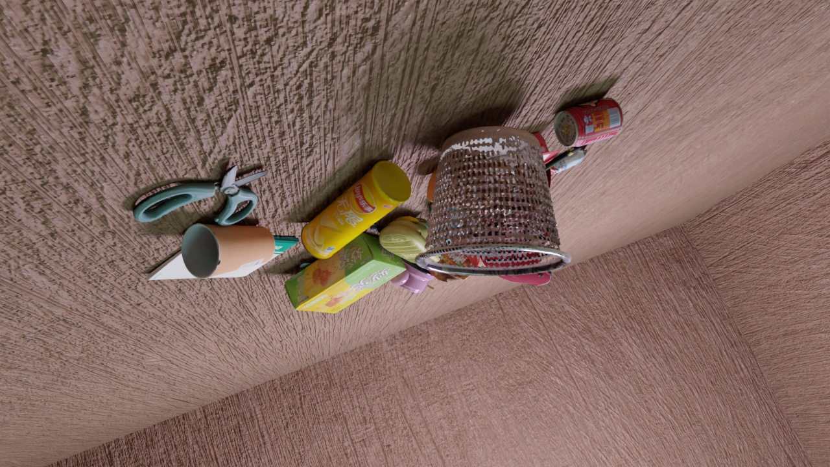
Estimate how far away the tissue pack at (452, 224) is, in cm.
122.7
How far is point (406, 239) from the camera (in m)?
1.183
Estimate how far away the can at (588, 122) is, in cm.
97.7
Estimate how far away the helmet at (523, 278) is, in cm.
119.7
